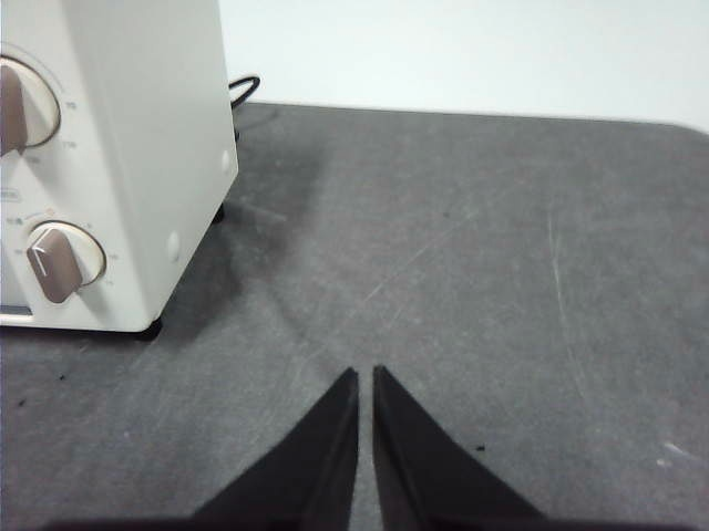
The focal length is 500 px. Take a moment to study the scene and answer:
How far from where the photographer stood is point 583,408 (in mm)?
282

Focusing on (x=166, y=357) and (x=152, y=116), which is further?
(x=166, y=357)

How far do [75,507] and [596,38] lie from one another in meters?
0.688

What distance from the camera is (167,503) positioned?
22.8 cm

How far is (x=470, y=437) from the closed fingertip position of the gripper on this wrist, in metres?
0.162

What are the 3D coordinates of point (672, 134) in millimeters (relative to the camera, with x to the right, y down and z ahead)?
(406, -170, 658)

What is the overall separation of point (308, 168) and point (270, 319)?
0.772 ft

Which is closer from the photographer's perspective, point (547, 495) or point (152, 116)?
point (547, 495)

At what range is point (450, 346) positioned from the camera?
1.043 feet

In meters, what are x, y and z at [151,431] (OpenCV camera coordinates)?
(-0.109, 0.087, 0.258)

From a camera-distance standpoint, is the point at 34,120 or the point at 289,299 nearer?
the point at 34,120

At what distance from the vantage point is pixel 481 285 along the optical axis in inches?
14.60

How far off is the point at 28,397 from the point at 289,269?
0.178 meters

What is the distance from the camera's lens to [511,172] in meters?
0.540

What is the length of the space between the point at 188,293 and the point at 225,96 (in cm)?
15.3

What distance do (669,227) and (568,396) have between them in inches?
10.07

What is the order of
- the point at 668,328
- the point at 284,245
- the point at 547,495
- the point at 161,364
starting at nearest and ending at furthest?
the point at 547,495
the point at 161,364
the point at 668,328
the point at 284,245

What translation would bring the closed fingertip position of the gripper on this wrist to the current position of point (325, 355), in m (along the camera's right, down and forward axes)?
(-0.025, 0.027, 0.184)

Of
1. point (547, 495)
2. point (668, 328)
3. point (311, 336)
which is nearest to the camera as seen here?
point (547, 495)

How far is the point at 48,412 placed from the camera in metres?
0.265

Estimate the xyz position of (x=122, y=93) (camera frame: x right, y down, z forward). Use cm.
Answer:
(-11.0, -7.8, 22.9)

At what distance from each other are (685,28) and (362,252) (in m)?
0.515

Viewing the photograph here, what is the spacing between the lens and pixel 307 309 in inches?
13.43

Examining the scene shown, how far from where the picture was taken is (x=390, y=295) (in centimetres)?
35.8

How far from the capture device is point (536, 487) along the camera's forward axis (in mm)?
242

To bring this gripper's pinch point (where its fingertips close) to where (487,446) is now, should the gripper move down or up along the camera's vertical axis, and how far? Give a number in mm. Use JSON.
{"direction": "down", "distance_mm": 65}

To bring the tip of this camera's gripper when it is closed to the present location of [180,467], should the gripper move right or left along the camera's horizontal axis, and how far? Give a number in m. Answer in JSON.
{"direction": "left", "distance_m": 0.090}
